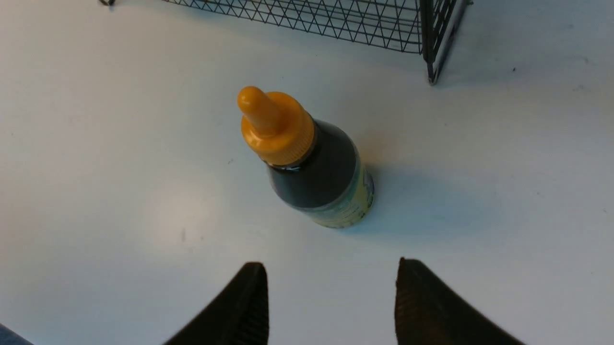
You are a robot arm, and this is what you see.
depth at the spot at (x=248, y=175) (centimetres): 39.7
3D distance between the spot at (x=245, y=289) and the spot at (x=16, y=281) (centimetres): 46.0
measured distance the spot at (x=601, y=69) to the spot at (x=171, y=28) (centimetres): 41.4
